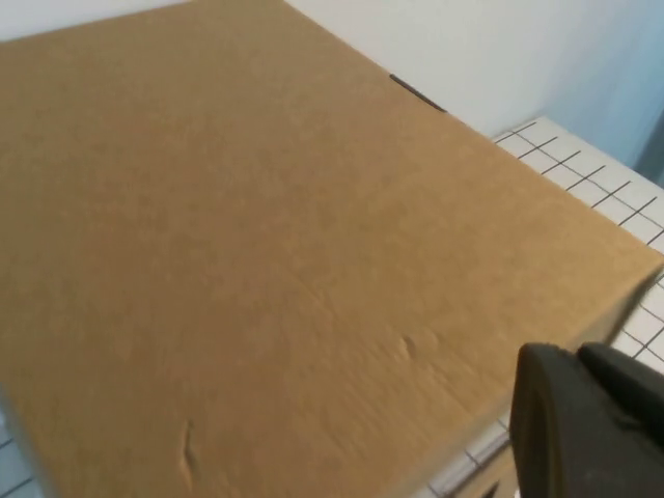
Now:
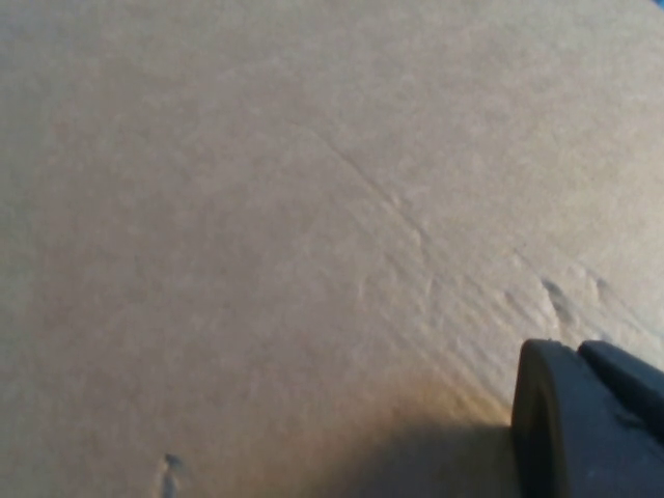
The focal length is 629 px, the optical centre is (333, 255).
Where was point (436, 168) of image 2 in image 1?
[348, 278]
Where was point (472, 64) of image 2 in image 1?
[381, 215]
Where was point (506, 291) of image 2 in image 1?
[380, 343]
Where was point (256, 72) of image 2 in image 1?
[249, 231]
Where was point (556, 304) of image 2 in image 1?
[409, 350]
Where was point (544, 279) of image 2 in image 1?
[404, 337]
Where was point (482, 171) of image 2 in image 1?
[377, 278]
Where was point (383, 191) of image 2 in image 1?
[314, 292]
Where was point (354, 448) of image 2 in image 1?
[280, 419]
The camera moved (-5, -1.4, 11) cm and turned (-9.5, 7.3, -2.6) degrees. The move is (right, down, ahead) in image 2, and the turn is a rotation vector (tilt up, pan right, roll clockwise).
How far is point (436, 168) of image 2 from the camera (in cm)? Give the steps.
In image 1: (348, 278)
Lens distortion: small
Without the rotation = (348, 278) rotated by (9.5, -7.3, 2.6) degrees = (269, 172)
Parallax in x = 269 - 436 = -167 px
Pixels from centre = 269 - 333 = -64 px
Depth = (focal length * move right - pixels from centre * move ahead) / parallax = (629 * (-5) - (-64) * 11) / (-167) = (-3145 - (-704)) / (-167) = -2441 / (-167) = 14.6 cm
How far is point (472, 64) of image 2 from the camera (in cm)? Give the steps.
In image 1: (381, 215)
Lens distortion: small
Without the rotation = (381, 215) rotated by (9.5, -7.3, 2.6) degrees = (305, 109)
Parallax in x = 305 - 472 = -167 px
Pixels from centre = 305 - 333 = -28 px
Depth = (focal length * move right - pixels from centre * move ahead) / parallax = (629 * (-5) - (-28) * 11) / (-167) = (-3145 - (-308)) / (-167) = -2837 / (-167) = 17.0 cm
